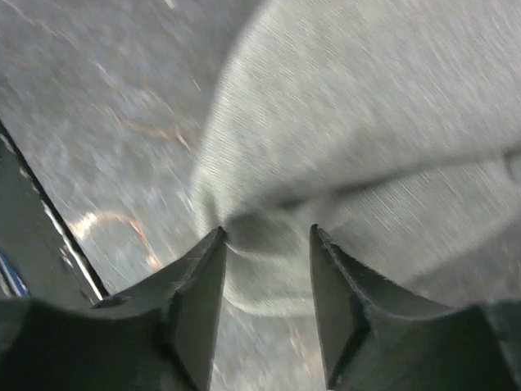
Operator: I need the distance from the fingertips to the cloth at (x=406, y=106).
a: 33.2 cm
b: 7.4 cm
c: 15.6 cm
Robot: b
